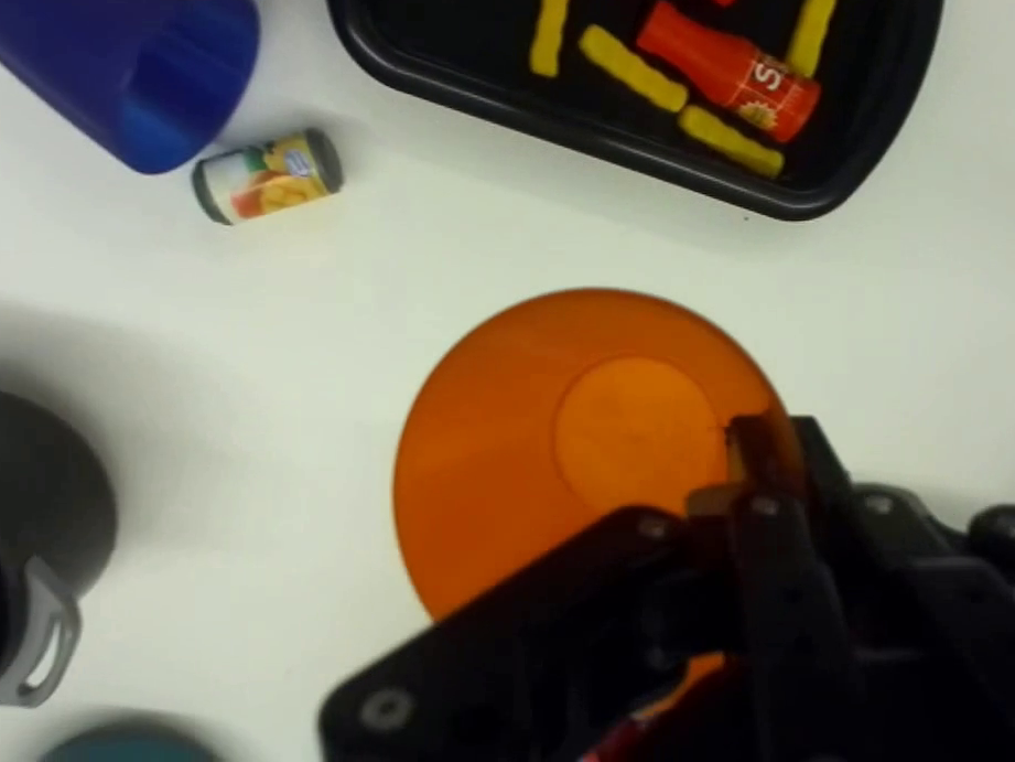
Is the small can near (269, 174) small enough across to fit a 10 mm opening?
Nope

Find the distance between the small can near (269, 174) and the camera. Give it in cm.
Approx. 32.3 cm

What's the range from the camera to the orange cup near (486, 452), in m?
Approx. 0.180 m

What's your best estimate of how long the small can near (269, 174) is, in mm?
Approx. 58 mm

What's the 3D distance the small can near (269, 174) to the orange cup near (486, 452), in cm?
Approx. 20.5 cm

